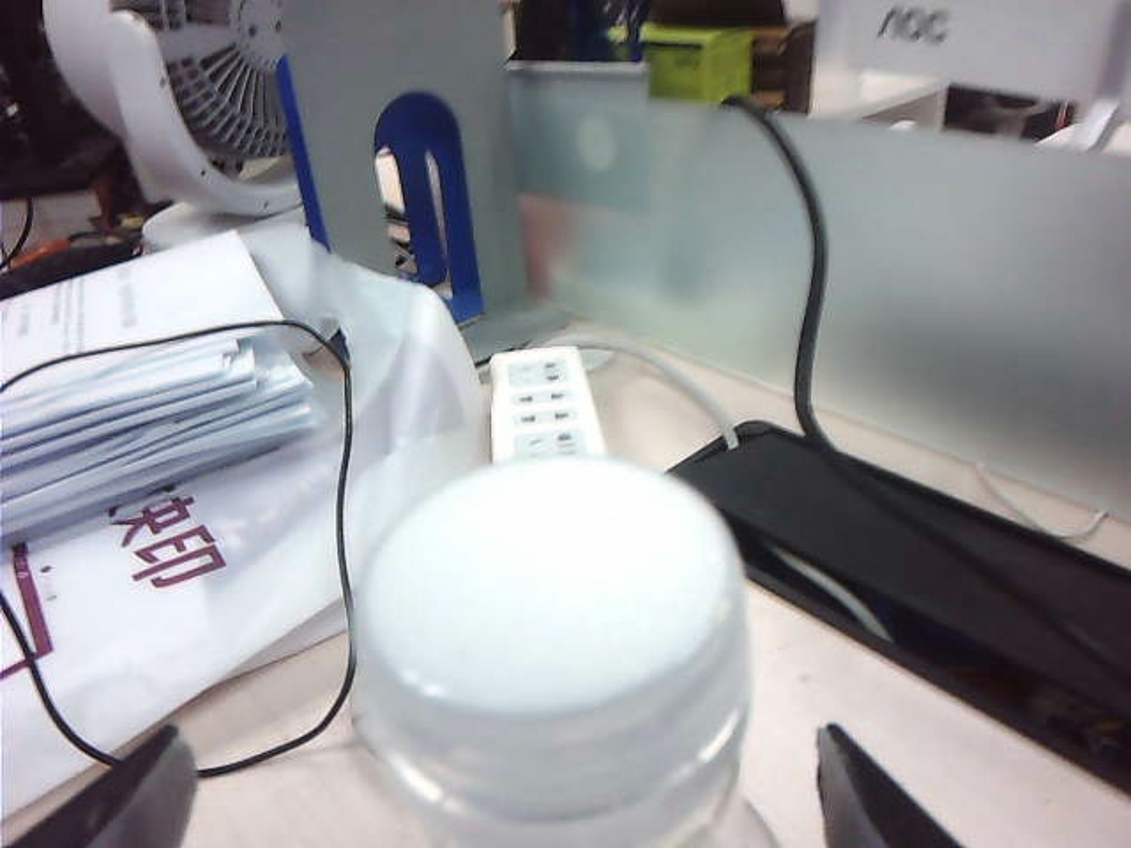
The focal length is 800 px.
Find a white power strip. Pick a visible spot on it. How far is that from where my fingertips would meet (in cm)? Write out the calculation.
Where the fingertips would meet: pixel (500, 734), depth ≈ 9.6 cm
White power strip: pixel (543, 414), depth ≈ 41.7 cm
Ahead = object depth - fingertip depth = 41.7 - 9.6 = 32.1 cm
Right of the fingertips ≈ -0.8 cm
Down from the fingertips ≈ -4.1 cm
Distance = √(ahead² + right² + down²) = √(32.1² + (-0.8)² + (-4.1)²) = 32.4 cm
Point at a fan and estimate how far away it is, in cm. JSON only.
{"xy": [174, 75], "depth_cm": 58.4}
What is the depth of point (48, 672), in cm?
30.3
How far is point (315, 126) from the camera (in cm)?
48.0
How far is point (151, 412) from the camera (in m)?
0.371
